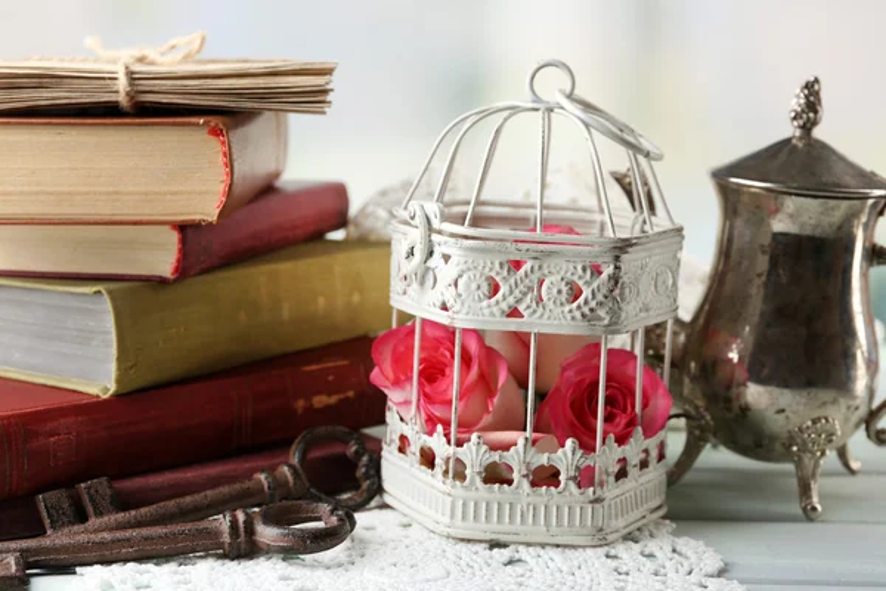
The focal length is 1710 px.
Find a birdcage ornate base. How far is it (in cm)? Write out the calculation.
Pixel: (520, 497)
Edges: (384, 485), (665, 506)
Size in the image = sqrt((665 - 384)**2 + (506 - 485)**2) = 282 px
Real size ~ 10.9 cm
Distance = focal length * real size / size in the image = 1710 * 10.9 / 282 = 66.1 cm
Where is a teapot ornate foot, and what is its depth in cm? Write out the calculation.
Pixel: (811, 458)
Edges: (806, 517), (817, 417)
Size in the image = sqrt((817 - 806)**2 + (517 - 417)**2) = 101 px
Real size ~ 4.1 cm
Distance = focal length * real size / size in the image = 1710 * 4.1 / 101 = 69.4 cm
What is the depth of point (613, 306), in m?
0.65
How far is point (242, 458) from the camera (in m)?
0.72
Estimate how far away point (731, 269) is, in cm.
71.1
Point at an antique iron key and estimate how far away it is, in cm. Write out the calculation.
Pixel: (217, 497)
Edges: (43, 520), (377, 464)
Size in the image = sqrt((377 - 43)**2 + (520 - 464)**2) = 339 px
Real size ~ 13.2 cm
Distance = focal length * real size / size in the image = 1710 * 13.2 / 339 = 66.6 cm
